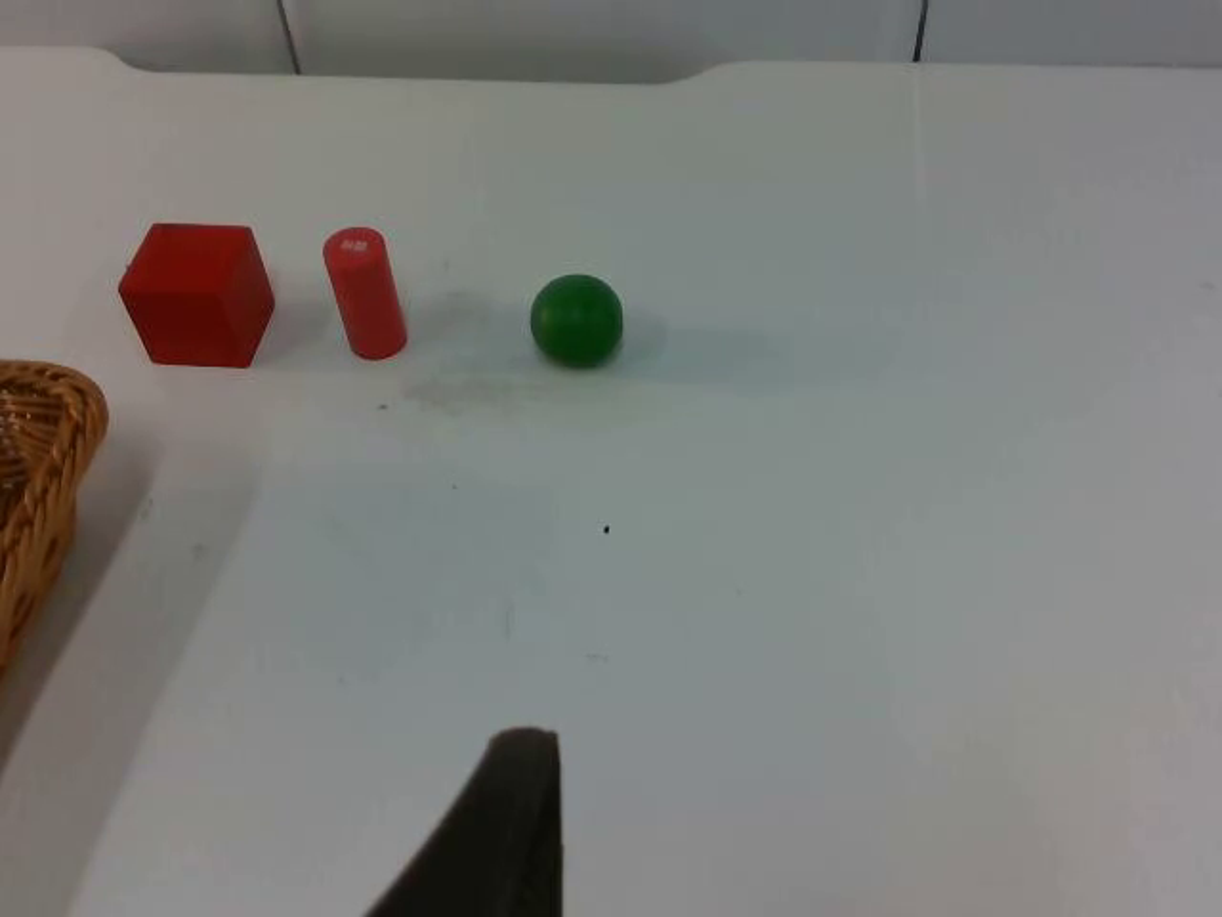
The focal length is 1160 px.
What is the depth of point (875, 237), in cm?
62.2
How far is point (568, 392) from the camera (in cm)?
55.6
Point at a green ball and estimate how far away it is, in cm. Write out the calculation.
Position in the image: (575, 314)
Edge pixels: (531, 320), (621, 320)
Apparent size = 621 − 531 = 90 px
True size ≈ 4.2 cm
Distance from the camera = focal length × true size ÷ apparent size = 1160 × 4.2 ÷ 90 = 54.1 cm
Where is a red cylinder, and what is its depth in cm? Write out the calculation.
Position in the image: (354, 253)
Edge pixels: (348, 228), (381, 357)
Apparent size = √((381 − 348)² + (357 − 228)²) = 133 px
True size ≈ 6.5 cm
Distance from the camera = focal length × true size ÷ apparent size = 1160 × 6.5 ÷ 133 = 56.7 cm
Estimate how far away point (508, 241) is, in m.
0.63
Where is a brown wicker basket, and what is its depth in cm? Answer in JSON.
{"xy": [52, 411], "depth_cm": 47.7}
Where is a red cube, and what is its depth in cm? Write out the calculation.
Position in the image: (197, 291)
Edge pixels: (121, 295), (272, 295)
Apparent size = 272 − 121 = 151 px
True size ≈ 7.2 cm
Distance from the camera = focal length × true size ÷ apparent size = 1160 × 7.2 ÷ 151 = 55.3 cm
